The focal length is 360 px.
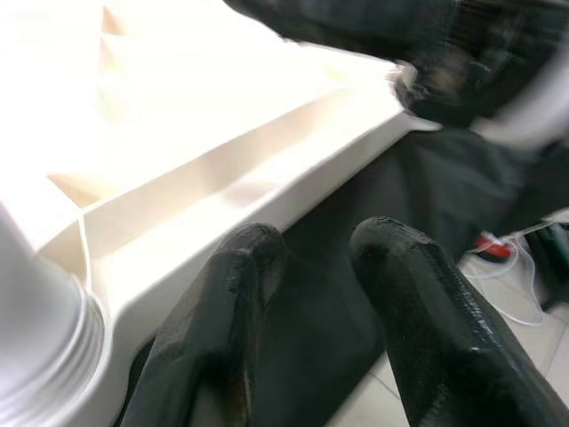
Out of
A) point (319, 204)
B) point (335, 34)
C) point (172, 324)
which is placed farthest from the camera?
point (319, 204)

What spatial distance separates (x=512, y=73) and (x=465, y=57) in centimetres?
1.5

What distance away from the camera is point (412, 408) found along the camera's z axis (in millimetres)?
68

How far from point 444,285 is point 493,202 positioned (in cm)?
26.1

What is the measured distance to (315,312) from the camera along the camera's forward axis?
19.4 centimetres

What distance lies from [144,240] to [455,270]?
12.9 centimetres

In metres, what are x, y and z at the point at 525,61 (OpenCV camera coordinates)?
(0.068, -0.044, 0.106)

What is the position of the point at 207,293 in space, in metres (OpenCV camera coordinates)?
(-0.015, 0.014, 0.065)

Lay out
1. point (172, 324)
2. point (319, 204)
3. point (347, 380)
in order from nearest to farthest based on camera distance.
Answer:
point (172, 324) < point (347, 380) < point (319, 204)

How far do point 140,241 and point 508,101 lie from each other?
0.148 metres

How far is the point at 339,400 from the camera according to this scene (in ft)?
0.554

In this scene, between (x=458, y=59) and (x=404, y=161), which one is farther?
(x=404, y=161)

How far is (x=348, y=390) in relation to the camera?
0.173 m

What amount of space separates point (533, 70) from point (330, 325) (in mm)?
141

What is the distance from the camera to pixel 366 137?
27.0 cm

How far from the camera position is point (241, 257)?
73mm

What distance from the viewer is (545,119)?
0.400 ft

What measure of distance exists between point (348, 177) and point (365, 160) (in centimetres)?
2.7

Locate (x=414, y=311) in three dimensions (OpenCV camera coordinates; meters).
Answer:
(0.023, 0.018, 0.067)

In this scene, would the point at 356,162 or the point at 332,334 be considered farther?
the point at 356,162

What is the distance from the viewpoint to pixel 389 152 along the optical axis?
0.316 m

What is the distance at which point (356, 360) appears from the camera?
182 mm

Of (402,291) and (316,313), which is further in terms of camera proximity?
(316,313)
